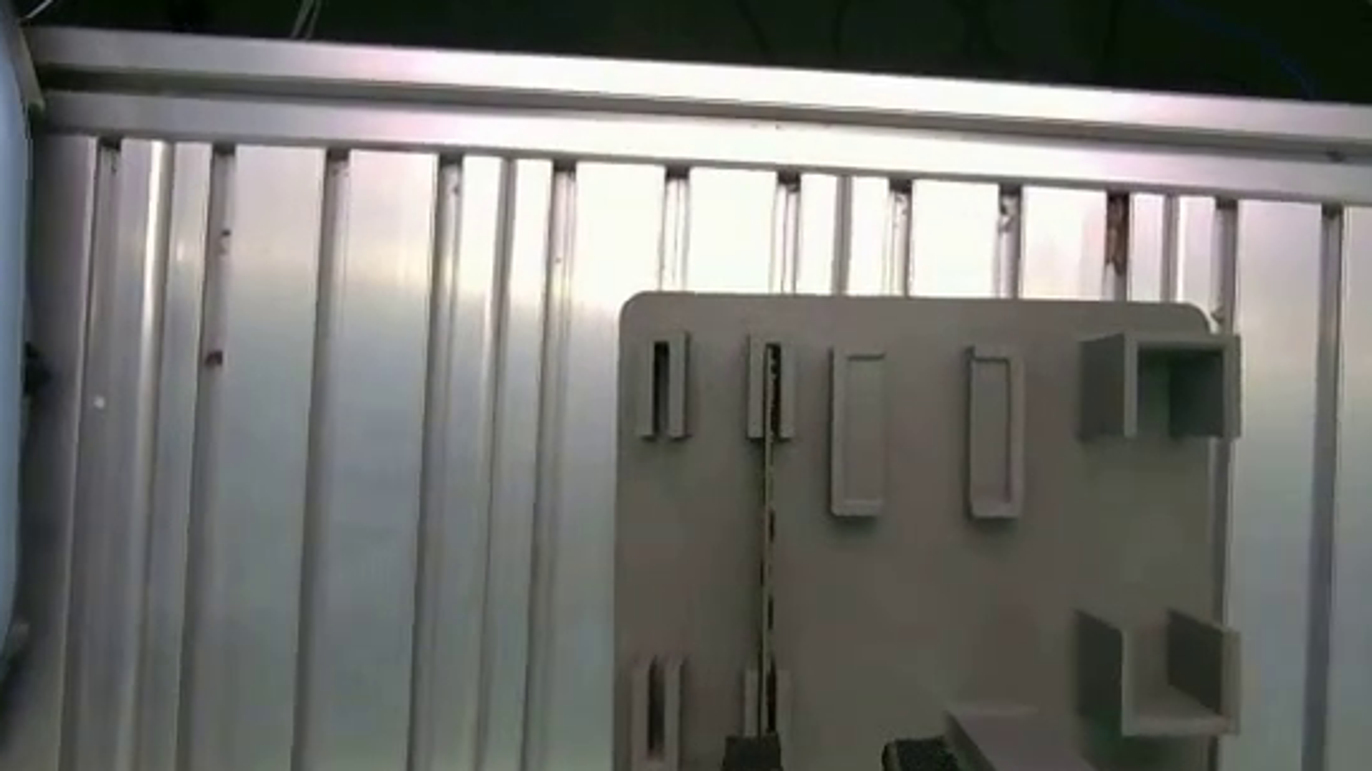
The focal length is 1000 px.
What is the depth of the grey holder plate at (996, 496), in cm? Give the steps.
True size ≈ 20.7 cm
Edges: (617, 604), (1216, 615)
Apparent size = √((1216 - 617)² + (615 - 604)²) = 599 px
Depth = focal length · true size / apparent size = 1000 · 20.7 / 599 = 34.6 cm
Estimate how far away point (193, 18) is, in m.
1.146
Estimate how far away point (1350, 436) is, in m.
0.356
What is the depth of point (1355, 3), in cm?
120.1
